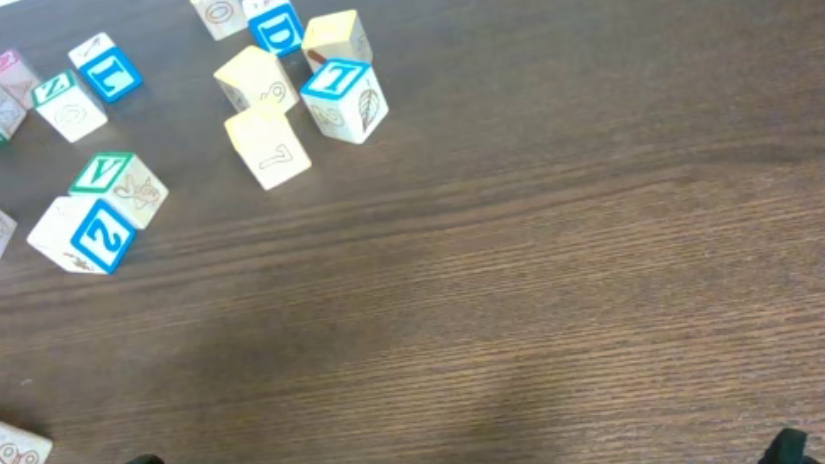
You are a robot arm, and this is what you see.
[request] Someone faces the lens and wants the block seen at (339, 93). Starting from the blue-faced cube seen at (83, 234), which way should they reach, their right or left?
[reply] left
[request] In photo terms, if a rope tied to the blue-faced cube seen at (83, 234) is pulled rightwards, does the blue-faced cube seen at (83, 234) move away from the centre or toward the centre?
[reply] toward the centre
